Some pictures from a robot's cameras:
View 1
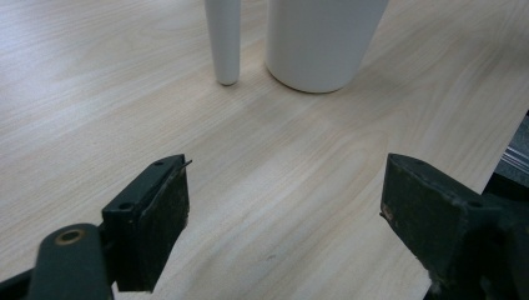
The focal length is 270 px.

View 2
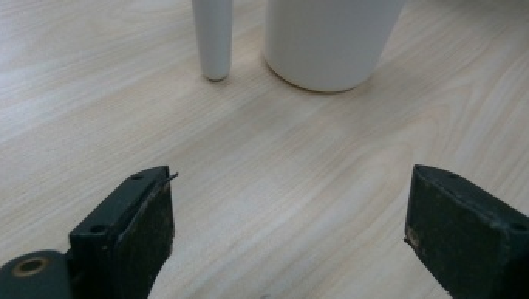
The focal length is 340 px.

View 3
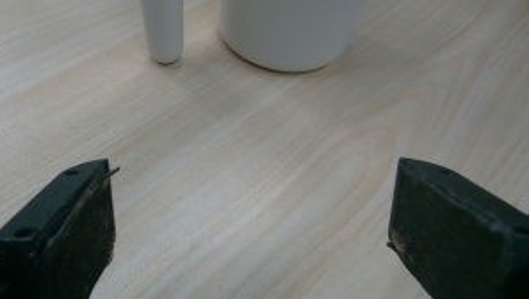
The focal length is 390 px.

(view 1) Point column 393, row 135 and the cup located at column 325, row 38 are 7.7 cm apart.
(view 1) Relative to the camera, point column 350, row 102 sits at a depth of 19.3 cm.
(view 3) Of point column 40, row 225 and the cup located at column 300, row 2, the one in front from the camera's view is point column 40, row 225.
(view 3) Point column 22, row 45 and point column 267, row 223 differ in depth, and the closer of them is point column 267, row 223.
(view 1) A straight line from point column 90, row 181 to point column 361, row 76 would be 19.9 cm long.
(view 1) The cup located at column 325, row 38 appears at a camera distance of 15.8 cm.
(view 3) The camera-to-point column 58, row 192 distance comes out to 7.2 cm.
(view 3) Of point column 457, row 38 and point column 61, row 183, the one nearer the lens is point column 61, row 183.
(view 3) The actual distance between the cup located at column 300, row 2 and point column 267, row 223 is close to 9.3 cm.
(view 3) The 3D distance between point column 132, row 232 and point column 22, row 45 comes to 12.1 cm.
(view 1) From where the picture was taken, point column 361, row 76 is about 21.6 cm away.
